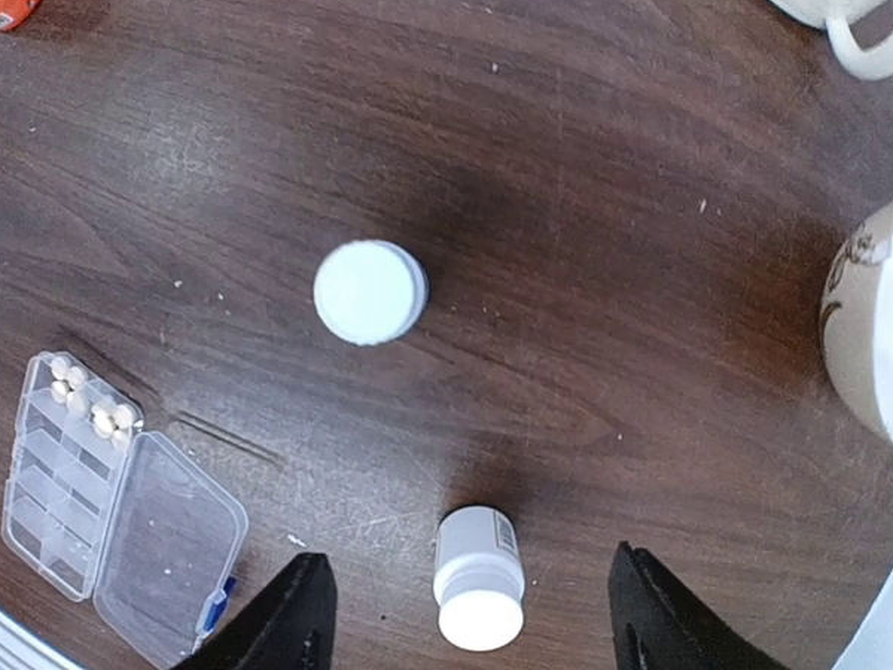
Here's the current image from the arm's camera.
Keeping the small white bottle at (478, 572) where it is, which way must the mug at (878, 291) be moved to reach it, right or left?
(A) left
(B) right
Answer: (A) left
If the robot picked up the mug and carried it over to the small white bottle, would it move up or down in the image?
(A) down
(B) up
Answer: (A) down
